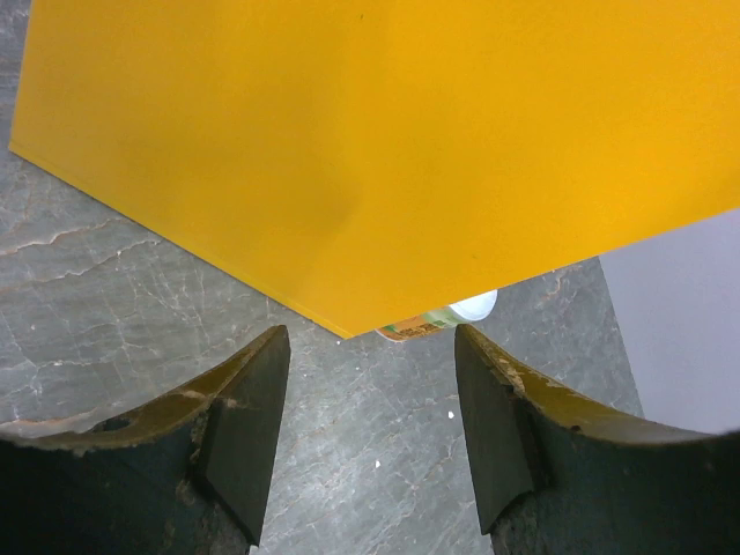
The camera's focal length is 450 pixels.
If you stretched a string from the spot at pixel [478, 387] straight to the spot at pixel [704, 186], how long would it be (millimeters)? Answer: 131 mm
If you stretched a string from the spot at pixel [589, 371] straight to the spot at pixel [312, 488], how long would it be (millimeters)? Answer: 463 mm
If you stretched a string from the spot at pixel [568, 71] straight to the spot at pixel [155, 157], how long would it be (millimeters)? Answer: 189 mm
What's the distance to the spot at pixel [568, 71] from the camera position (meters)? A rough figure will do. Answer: 0.15 m
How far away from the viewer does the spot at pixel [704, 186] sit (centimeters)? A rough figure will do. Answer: 17 cm
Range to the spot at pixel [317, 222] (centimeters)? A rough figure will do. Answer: 24 cm
